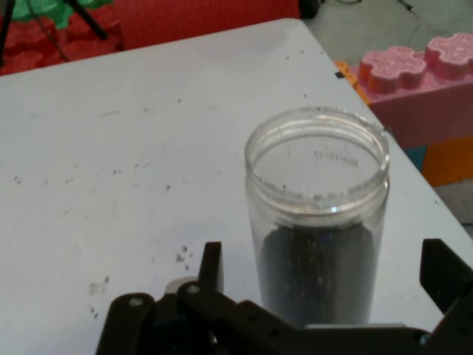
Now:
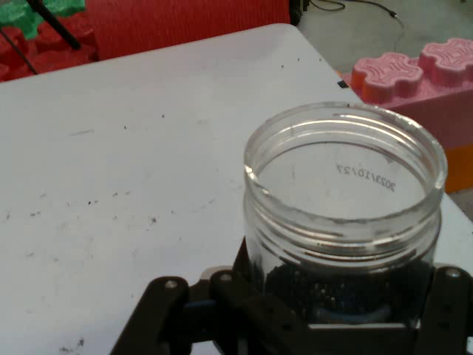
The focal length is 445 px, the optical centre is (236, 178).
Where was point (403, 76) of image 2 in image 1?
[407, 69]
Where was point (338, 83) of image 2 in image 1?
[336, 74]
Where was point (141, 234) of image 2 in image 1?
[158, 198]
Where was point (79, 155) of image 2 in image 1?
[106, 133]
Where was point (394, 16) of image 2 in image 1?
[410, 10]
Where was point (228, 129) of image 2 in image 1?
[235, 112]
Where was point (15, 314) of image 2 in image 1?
[54, 258]
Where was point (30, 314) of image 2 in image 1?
[67, 258]
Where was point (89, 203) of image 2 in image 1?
[114, 172]
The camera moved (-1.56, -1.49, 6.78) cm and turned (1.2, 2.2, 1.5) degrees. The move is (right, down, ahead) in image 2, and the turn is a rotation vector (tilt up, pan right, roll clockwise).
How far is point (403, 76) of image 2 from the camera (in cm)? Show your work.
Match in image 1: (407, 69)
Lens distortion: small
Corrected for the turn = (407, 69) rotated by (-1.2, -2.2, -1.5) degrees = (384, 76)
Parallax in x = 384 - 403 = -19 px
Pixels from centre = 384 - 236 = 148 px
Depth = (focal length * move right - pixels from centre * move ahead) / parallax = (445 * (-1.56) - 148 * 6.78) / (-19) = (-694.2 - 1003.44) / (-19) = -1697.64 / (-19) = 89.3 cm
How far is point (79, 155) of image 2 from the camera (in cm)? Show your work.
Match in image 1: (106, 133)
Lens distortion: small
Corrected for the turn = (106, 133) rotated by (-1.2, -2.2, -1.5) degrees = (86, 146)
Parallax in y = 146 - 155 = -9 px, too small to triangulate
Estimated depth: about 47.0 cm
